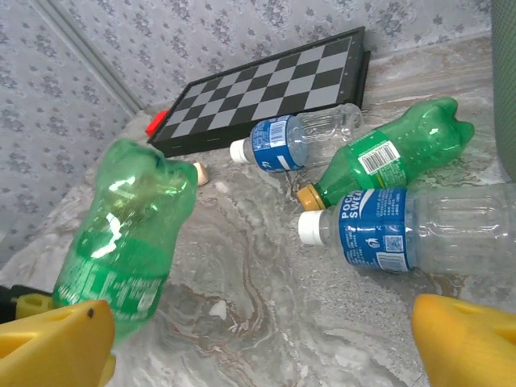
Prompt: Output the position of the blue label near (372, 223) relative to the camera: x, y, z in cm, axes x right, y down, z forward.
Response: (8.0, 2.1, 22.4)

